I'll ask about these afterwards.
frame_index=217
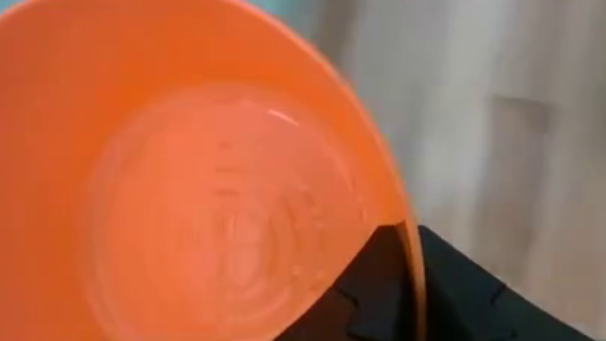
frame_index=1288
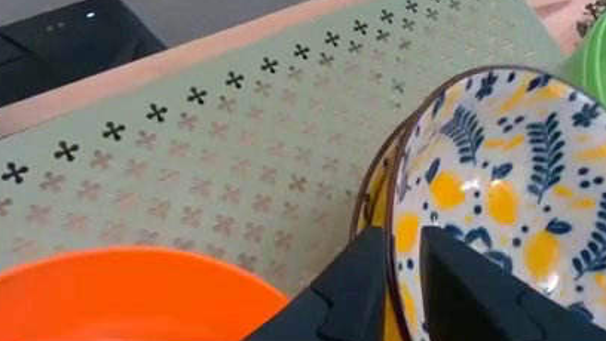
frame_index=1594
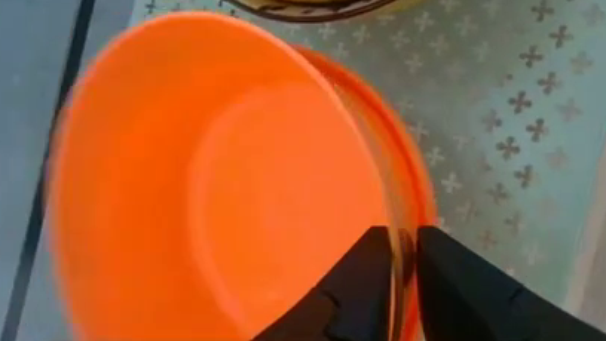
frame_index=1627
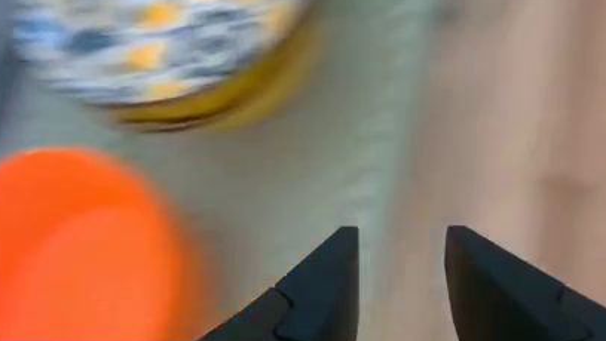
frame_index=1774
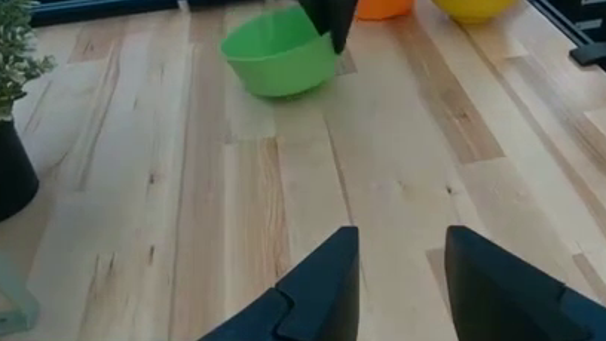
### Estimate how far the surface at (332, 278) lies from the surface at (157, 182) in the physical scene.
Around 340 millimetres.

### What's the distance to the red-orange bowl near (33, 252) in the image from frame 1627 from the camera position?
About 234 millimetres from the camera.

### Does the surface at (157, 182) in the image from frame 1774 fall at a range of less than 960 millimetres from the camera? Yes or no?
yes

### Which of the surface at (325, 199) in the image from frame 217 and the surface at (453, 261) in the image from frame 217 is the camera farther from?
Farther: the surface at (325, 199) in the image from frame 217

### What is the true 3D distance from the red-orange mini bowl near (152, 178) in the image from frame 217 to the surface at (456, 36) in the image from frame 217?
~214 millimetres

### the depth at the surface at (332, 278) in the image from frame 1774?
About 78 millimetres.

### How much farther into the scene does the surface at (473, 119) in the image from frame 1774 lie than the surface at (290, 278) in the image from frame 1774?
The surface at (473, 119) in the image from frame 1774 is 323 millimetres farther back.

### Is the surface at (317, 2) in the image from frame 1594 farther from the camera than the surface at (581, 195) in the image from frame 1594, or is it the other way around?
It's the surface at (581, 195) in the image from frame 1594.

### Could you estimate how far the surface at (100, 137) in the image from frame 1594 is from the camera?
Maybe 161 millimetres.

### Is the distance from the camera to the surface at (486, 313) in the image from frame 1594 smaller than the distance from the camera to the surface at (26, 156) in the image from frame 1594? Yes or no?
yes

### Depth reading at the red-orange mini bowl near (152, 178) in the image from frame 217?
Looks like 139 millimetres.

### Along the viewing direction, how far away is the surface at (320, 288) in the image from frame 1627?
About 75 millimetres.

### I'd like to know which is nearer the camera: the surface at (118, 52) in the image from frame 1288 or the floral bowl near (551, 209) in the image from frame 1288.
Closer: the floral bowl near (551, 209) in the image from frame 1288

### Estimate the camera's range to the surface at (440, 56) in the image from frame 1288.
The depth is 223 millimetres.

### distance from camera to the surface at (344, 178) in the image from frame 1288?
192 millimetres or so.

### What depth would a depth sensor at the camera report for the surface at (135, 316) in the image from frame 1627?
About 202 millimetres.

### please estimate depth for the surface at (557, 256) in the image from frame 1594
The surface at (557, 256) in the image from frame 1594 sits about 261 millimetres away.

